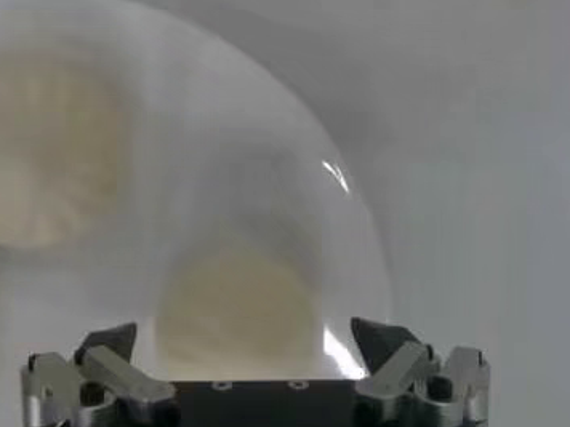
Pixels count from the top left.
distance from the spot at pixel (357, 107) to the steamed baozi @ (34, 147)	6.7 inches.
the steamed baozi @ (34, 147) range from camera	8.5 inches.
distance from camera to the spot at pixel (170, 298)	9.7 inches.
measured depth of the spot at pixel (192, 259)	9.9 inches.
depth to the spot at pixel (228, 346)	10.2 inches.
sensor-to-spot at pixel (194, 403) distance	6.0 inches.
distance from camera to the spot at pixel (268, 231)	10.4 inches.
